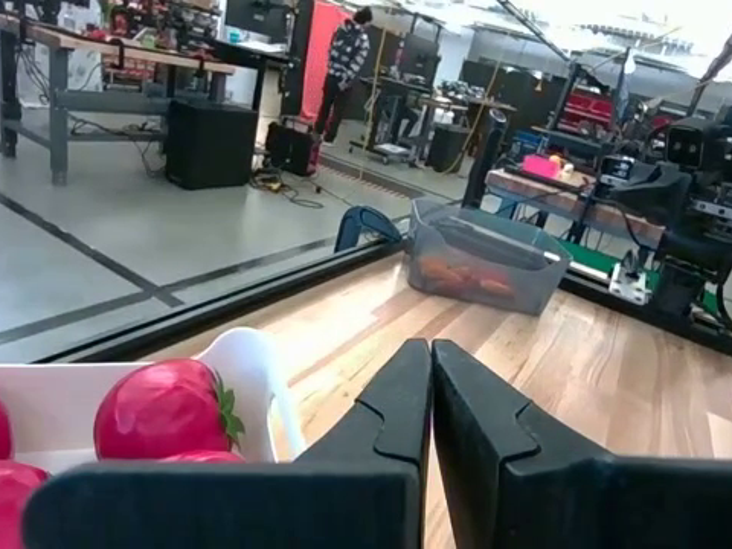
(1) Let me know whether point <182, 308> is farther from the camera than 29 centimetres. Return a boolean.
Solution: true
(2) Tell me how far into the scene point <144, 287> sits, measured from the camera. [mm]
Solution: 2198 millimetres
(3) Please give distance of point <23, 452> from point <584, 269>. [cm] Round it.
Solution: 78 centimetres
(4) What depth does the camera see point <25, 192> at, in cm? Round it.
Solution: 283 centimetres
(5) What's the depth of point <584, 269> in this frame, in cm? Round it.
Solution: 81 centimetres
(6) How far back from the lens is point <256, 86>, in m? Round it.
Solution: 4.02 metres
